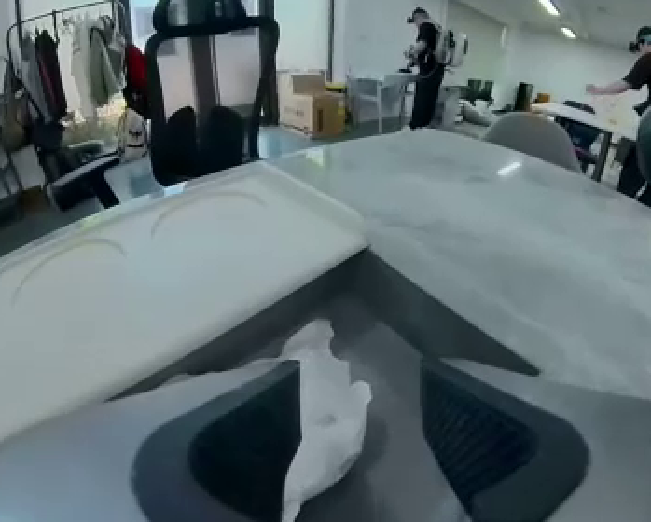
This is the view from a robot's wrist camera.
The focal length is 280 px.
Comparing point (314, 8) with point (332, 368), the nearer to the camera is point (332, 368).
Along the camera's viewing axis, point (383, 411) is 6 inches out.
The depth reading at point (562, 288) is 9 inches.
